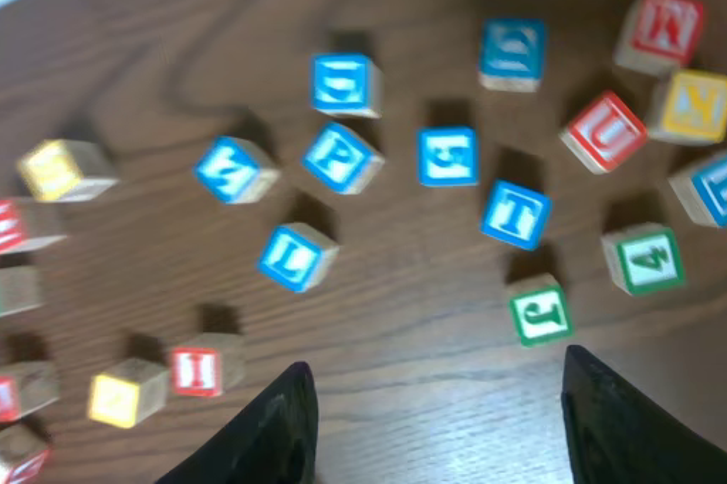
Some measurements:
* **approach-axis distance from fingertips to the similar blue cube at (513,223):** 15.5 cm
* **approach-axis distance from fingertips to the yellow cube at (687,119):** 16.4 cm
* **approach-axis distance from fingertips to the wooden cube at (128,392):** 14.6 cm
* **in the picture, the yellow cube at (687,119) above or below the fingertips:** above
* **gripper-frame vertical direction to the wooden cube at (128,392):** down
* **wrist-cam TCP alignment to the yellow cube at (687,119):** right: 13.3 cm / up: 2.4 cm
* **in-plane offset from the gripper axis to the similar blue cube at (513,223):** right: 4.6 cm / down: 3.1 cm
